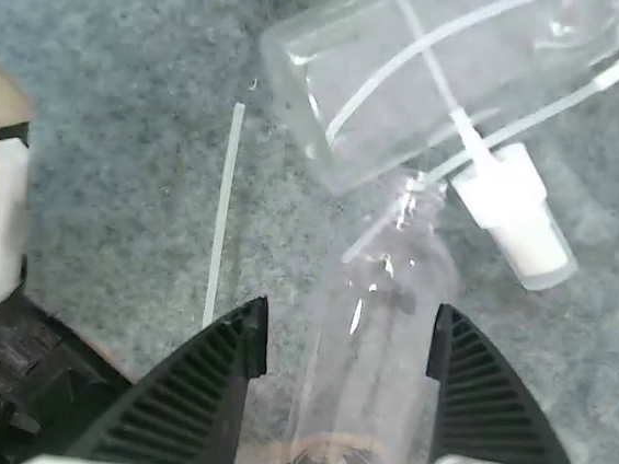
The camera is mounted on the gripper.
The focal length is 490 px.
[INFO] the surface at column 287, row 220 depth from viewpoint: 17.1 centimetres
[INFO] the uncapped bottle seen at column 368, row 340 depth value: 18.0 centimetres
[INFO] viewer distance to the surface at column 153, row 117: 16.4 centimetres
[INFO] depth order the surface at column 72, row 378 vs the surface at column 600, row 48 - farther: the surface at column 72, row 378
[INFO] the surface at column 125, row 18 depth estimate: 15.7 centimetres
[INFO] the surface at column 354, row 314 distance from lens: 17.8 centimetres
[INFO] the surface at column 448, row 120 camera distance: 15.8 centimetres
